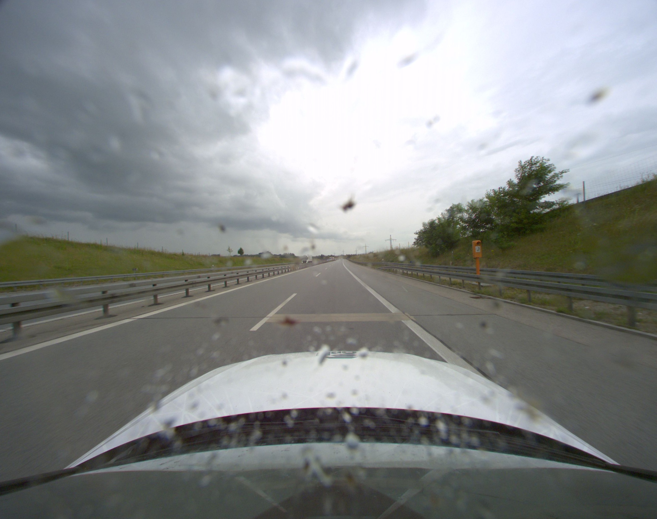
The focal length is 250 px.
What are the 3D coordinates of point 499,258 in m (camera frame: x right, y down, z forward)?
(10.39, 0.05, 15.31)

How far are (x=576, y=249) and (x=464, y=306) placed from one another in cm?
785

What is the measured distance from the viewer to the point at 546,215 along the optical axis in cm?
1625

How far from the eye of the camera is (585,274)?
930 centimetres

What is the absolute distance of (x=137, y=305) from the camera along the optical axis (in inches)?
383

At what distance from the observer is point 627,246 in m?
9.25

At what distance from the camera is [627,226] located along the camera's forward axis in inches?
403

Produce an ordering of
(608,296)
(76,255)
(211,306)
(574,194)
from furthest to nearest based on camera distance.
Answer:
(76,255)
(574,194)
(211,306)
(608,296)

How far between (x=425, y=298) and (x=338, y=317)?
4.39 meters

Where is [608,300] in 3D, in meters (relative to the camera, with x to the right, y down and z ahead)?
(6.10, 0.94, 5.45)

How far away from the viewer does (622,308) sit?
6235 mm

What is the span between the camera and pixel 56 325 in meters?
6.62

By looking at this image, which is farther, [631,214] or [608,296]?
[631,214]

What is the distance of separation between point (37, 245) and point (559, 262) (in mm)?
41956

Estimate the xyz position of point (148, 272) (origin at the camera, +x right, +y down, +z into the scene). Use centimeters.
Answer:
(-2211, 175, 2939)

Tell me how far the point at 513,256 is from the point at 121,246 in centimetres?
4552

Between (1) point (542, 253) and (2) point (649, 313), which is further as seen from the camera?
(1) point (542, 253)

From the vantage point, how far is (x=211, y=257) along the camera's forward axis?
50.6 m

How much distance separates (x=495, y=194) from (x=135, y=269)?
114 feet

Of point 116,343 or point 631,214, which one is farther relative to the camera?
point 631,214

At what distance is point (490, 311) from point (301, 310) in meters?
5.42

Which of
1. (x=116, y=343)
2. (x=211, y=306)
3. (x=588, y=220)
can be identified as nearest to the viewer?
(x=116, y=343)

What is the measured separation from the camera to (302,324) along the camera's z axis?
5.92 m
